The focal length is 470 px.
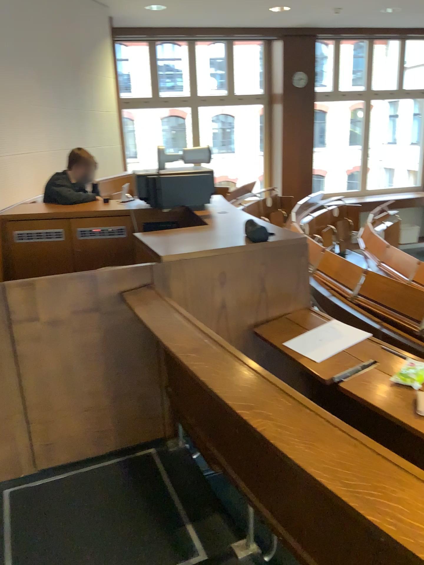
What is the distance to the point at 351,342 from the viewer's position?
192 centimetres

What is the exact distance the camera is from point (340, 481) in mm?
831

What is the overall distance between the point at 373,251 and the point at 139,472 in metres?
3.15

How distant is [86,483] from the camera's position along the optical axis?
1.93m

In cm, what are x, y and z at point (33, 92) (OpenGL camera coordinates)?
(-153, 158, -405)

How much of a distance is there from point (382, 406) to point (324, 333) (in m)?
0.52

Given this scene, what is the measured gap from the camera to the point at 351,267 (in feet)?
10.4

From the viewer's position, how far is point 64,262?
3311 mm

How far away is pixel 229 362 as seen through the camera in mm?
1263

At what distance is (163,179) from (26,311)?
5.15 ft

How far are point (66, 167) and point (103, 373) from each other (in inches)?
93.3

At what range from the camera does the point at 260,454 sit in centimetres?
135

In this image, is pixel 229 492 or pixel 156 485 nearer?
pixel 156 485

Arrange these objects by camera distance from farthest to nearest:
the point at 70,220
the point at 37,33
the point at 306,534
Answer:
1. the point at 37,33
2. the point at 70,220
3. the point at 306,534

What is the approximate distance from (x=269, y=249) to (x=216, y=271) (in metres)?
0.27

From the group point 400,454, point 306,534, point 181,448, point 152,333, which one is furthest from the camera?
point 181,448

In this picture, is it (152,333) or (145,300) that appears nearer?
(152,333)

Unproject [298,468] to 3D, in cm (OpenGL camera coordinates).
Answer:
(18, -39, -95)

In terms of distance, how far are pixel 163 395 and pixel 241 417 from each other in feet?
3.78

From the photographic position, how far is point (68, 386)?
1970 mm

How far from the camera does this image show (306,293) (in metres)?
2.34

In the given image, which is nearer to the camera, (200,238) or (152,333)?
(152,333)

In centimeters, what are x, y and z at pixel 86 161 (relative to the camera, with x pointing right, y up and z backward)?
(-103, 95, -387)
